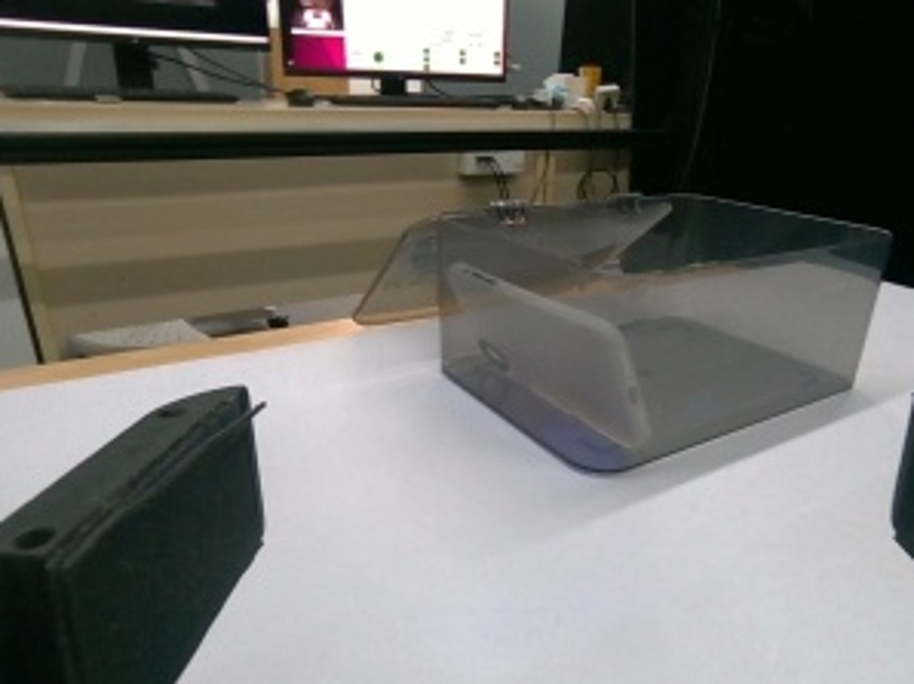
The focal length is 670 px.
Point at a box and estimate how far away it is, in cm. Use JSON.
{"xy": [651, 317], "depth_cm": 29.3}
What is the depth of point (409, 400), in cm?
38.7
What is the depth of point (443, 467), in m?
0.319
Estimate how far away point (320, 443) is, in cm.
33.6
